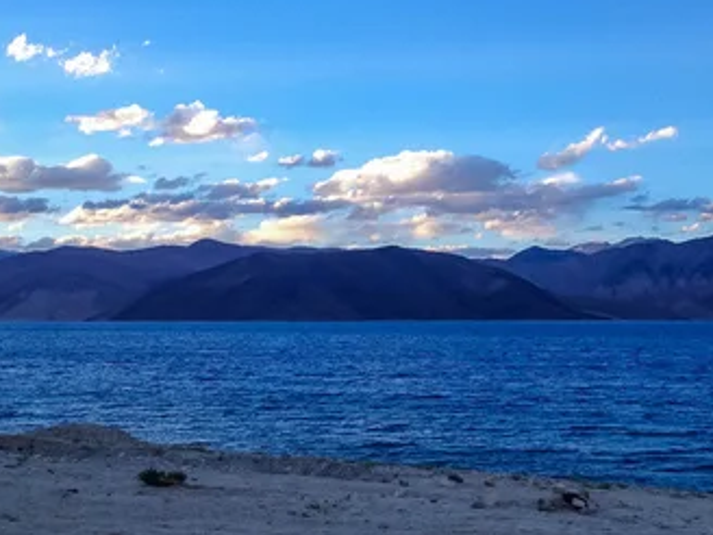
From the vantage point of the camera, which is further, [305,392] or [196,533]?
[305,392]

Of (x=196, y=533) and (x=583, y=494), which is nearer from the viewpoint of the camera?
(x=196, y=533)

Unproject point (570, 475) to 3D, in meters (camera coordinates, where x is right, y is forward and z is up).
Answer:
(5.96, 31.98, -5.79)

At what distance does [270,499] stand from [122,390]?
49.2 m

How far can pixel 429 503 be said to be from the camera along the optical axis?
2003cm

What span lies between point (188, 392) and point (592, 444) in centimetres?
3053

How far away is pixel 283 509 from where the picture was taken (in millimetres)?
18384

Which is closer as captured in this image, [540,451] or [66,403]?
[540,451]

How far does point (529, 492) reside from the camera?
22325 millimetres

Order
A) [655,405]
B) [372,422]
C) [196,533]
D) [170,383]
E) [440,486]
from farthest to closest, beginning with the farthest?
1. [170,383]
2. [655,405]
3. [372,422]
4. [440,486]
5. [196,533]

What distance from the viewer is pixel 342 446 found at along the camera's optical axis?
38.8m

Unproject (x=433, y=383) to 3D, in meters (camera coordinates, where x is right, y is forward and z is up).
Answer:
(4.92, 73.39, -7.43)

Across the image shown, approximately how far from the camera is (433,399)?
197ft

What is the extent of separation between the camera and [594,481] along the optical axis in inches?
1105

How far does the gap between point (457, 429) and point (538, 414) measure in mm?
7373

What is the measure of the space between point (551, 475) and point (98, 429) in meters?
12.3

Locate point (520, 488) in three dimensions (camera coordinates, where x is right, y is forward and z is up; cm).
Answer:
(330, 2311, -444)

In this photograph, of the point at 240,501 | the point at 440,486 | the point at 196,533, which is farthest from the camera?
the point at 440,486

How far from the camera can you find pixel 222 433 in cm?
4268

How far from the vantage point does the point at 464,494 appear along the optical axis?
2171cm

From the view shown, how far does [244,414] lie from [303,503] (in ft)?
102

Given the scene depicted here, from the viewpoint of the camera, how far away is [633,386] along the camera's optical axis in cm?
7133

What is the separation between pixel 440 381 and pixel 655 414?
2582cm
